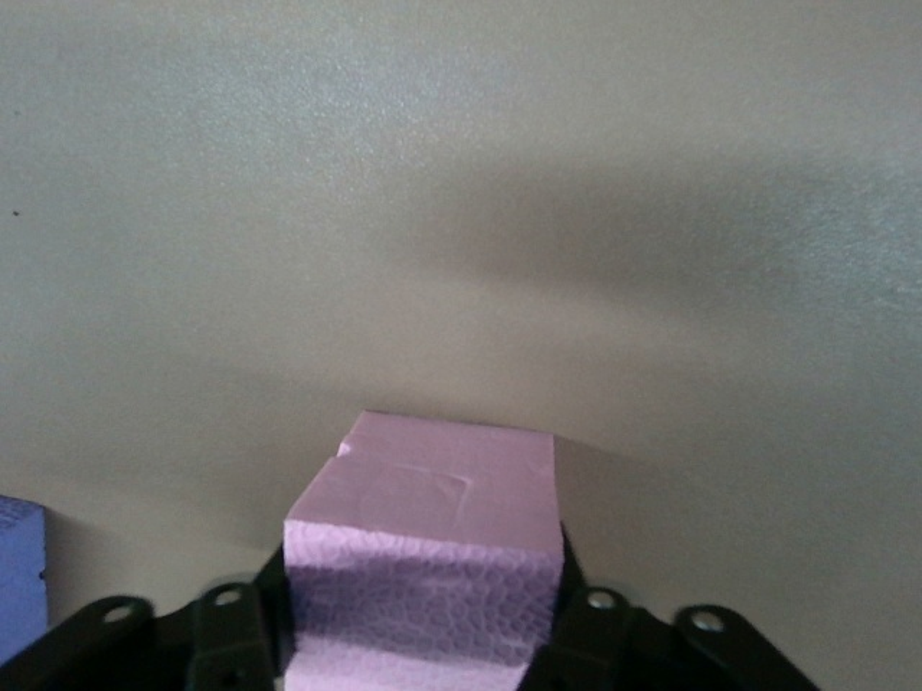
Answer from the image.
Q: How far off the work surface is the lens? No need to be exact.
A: 16 cm
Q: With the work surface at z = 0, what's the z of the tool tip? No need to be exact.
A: 2 cm
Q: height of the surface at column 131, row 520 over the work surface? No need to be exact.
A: 0 cm
